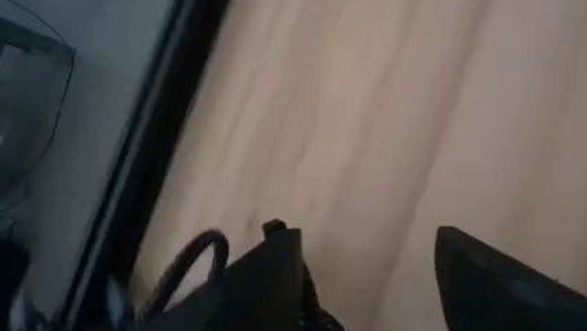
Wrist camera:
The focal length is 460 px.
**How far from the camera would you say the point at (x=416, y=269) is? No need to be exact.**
Approximately 13 cm.

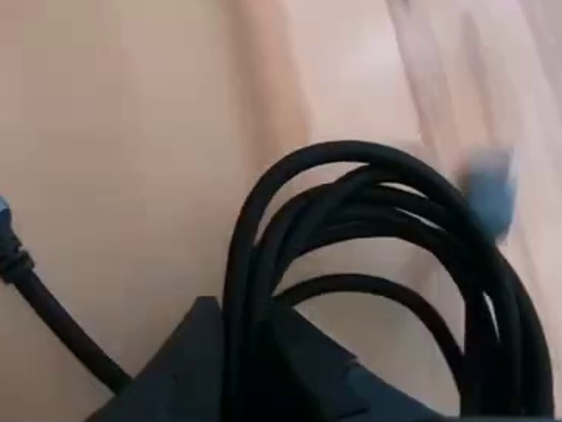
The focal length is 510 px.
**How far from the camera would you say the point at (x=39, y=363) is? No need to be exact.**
Approximately 10 cm.

